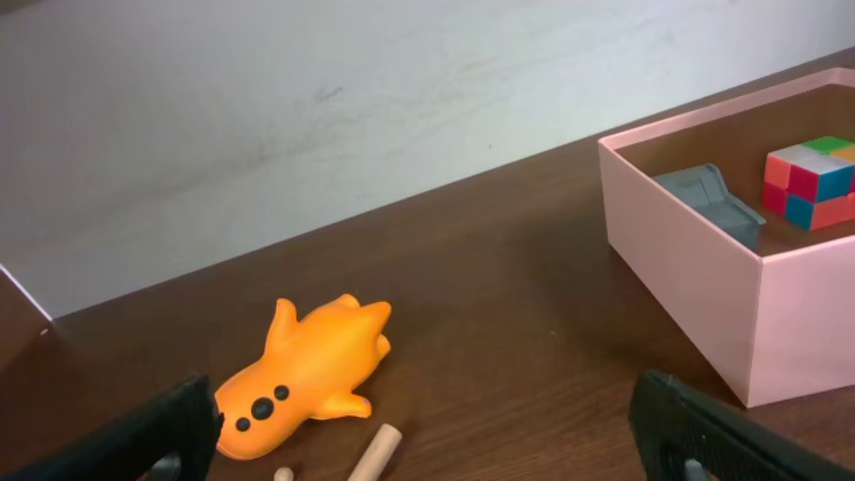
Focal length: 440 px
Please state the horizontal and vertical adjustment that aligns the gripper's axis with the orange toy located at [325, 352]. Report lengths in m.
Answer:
Left 0.073 meters, down 0.135 meters
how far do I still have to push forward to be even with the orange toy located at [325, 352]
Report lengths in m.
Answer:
About 0.172 meters
